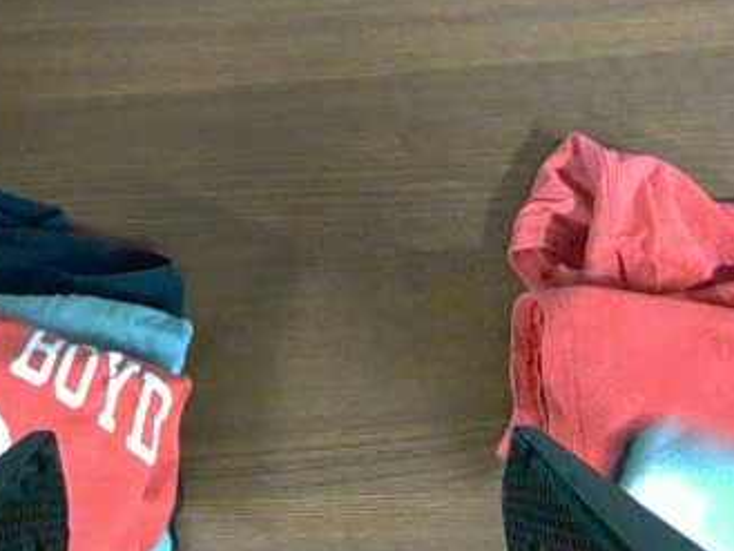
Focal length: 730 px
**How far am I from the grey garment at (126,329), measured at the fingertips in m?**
around 0.337 m

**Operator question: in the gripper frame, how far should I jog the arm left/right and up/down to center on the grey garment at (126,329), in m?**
left: 0.094 m / down: 0.172 m

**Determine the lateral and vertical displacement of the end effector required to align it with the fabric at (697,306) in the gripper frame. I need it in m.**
right: 0.252 m / down: 0.178 m

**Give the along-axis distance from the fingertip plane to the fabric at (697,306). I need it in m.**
around 0.305 m

